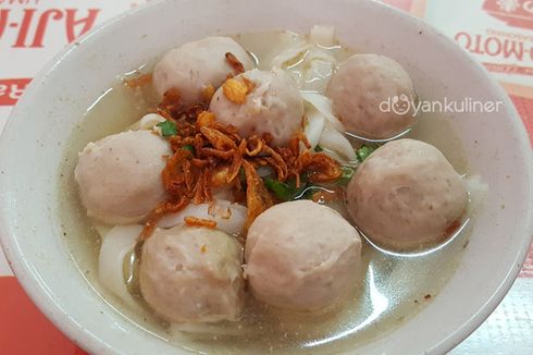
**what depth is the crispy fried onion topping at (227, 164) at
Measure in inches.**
11.2 inches

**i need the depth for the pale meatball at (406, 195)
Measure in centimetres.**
27.3 centimetres

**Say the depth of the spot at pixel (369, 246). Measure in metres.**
0.290 metres

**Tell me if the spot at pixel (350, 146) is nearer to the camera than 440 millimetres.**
yes

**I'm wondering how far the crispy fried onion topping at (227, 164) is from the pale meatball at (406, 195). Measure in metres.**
0.059 metres

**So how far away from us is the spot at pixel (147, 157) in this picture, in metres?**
0.278 metres

